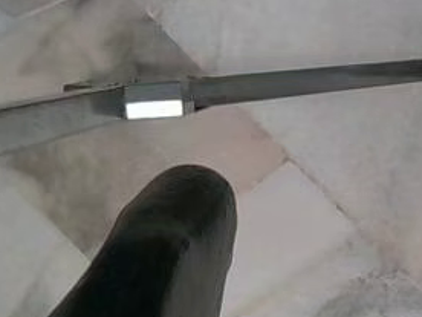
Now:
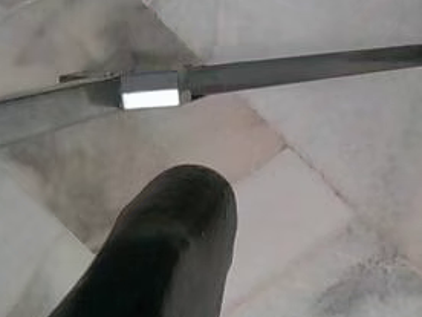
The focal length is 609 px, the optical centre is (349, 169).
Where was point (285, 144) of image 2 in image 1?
[286, 157]
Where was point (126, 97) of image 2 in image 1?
[129, 106]
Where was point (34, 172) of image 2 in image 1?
[36, 181]
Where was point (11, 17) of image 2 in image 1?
[17, 27]
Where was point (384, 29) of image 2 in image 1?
[387, 44]
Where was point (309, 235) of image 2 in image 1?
[309, 248]
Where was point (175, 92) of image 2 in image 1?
[178, 103]
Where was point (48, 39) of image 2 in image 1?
[53, 48]
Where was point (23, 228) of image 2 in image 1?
[23, 237]
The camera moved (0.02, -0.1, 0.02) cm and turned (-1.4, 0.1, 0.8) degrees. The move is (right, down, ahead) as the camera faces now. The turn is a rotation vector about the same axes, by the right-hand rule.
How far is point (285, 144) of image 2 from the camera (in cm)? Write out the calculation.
In image 1: (286, 157)
Lens distortion: small
Corrected for the turn = (286, 157) rotated by (1.4, -0.1, -0.8) degrees = (285, 143)
Parallax in y = 143 − 144 = -1 px, too small to triangulate
Depth ≈ 67.3 cm
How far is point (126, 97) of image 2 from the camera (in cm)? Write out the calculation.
In image 1: (129, 106)
Lens distortion: small
Corrected for the turn = (129, 106) rotated by (1.4, -0.1, -0.8) degrees = (126, 94)
Parallax in y = 94 − 97 = -3 px, too small to triangulate
Depth ≈ 36.0 cm
